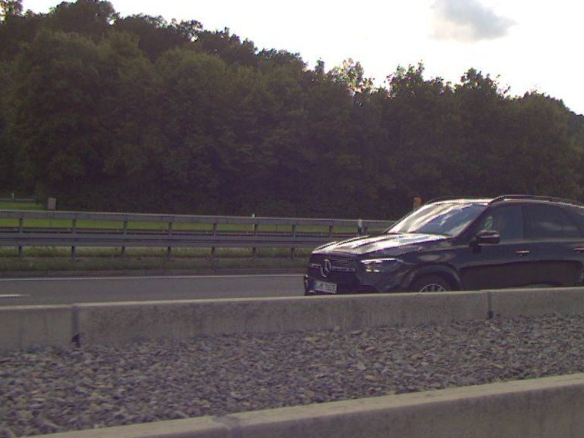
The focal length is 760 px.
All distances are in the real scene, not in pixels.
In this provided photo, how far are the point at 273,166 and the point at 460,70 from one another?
675 inches

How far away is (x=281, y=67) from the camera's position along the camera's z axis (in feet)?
199

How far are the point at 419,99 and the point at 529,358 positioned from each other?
56.3m

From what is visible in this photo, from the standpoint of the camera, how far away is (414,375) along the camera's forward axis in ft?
13.5

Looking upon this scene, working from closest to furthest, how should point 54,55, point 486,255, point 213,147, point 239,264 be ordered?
point 486,255 → point 239,264 → point 54,55 → point 213,147

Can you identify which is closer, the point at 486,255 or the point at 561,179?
the point at 486,255

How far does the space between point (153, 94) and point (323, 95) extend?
12.7 m

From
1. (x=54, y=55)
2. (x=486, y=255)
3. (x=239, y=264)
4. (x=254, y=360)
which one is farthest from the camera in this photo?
(x=54, y=55)

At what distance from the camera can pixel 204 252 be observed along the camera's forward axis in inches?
812

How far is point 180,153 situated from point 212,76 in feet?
20.6

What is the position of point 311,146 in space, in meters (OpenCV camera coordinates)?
(1.50, -5.44, 58.82)

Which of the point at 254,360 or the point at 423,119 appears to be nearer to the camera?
the point at 254,360

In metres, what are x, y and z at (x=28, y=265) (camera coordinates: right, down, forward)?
(-6.37, 1.07, 18.13)

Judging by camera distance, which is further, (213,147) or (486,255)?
(213,147)

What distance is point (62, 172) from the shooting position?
53297 millimetres

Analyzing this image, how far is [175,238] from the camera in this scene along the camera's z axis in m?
20.7

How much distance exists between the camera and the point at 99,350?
4288 mm

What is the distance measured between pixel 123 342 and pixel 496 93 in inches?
2408

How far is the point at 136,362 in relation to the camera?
405cm

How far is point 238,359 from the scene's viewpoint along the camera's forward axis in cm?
421

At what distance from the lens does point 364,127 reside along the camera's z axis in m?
57.0

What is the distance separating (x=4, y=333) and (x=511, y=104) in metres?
62.8

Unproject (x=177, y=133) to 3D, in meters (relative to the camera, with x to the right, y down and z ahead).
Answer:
(-8.26, -5.93, 54.21)
